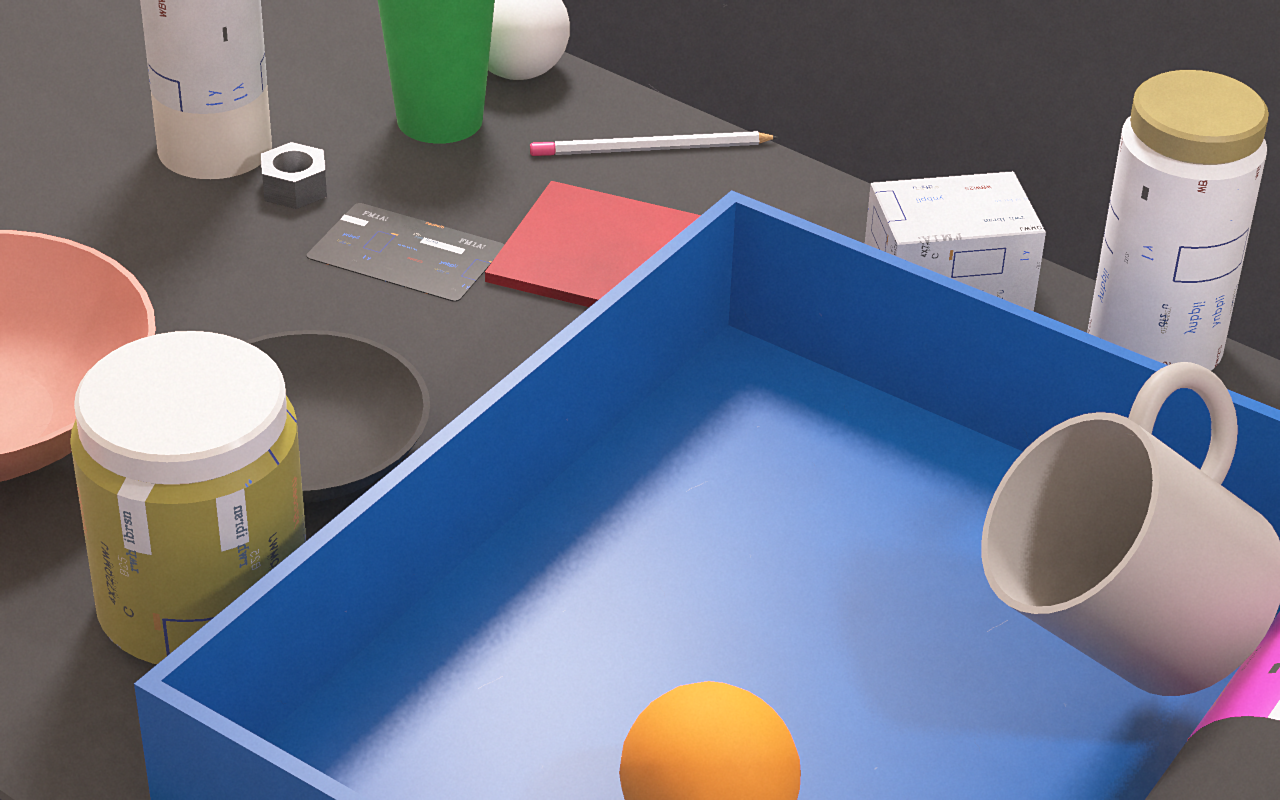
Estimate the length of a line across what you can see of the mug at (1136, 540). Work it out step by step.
True size ≈ 11.4 cm
Edge pixels: (1071, 418), (1214, 683)
Size in pixels = √((1214 - 1071)² + (683 - 418)²) = 301 px
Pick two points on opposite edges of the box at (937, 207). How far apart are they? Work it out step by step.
True size ≈ 8.7 cm
Edge pixels: (876, 183), (1042, 249)
Size in pixels = √((1042 - 876)² + (249 - 183)²) = 179 px
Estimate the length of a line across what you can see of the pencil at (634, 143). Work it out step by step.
True size ≈ 13.3 cm
Edge pixels: (530, 149), (777, 137)
Size in pixels = √((777 - 530)² + (149 - 137)²) = 247 px
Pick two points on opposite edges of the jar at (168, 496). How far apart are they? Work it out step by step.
True size ≈ 8.6 cm
Edge pixels: (81, 510), (300, 477)
Size in pixels = √((300 - 81)² + (510 - 477)²) = 221 px
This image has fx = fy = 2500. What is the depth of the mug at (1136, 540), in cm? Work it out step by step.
Depth = focal length · true size / size in pixels = 2500 · 11.4 / 301 = 94.7 cm
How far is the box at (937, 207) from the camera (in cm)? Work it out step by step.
Depth = focal length · true size / size in pixels = 2500 · 8.7 / 179 = 121.5 cm
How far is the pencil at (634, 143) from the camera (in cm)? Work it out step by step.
Depth = focal length · true size / size in pixels = 2500 · 13.3 / 247 = 134.6 cm
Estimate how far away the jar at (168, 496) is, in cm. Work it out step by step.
Depth = focal length · true size / size in pixels = 2500 · 8.6 / 221 = 97.3 cm
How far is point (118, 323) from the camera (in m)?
1.154
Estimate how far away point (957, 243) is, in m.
1.188
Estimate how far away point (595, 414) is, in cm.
112.4
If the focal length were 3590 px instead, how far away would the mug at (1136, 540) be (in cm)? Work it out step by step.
Depth = focal length · true size / size in pixels = 3590 · 11.4 / 301 = 136.0 cm
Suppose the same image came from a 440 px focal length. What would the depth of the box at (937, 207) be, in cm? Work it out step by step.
Depth = focal length · true size / size in pixels = 440 · 8.7 / 179 = 21.4 cm
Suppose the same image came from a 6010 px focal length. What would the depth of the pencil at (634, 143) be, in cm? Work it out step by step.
Depth = focal length · true size / size in pixels = 6010 · 13.3 / 247 = 323.6 cm
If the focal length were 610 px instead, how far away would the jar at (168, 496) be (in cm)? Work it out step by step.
Depth = focal length · true size / size in pixels = 610 · 8.6 / 221 = 23.7 cm
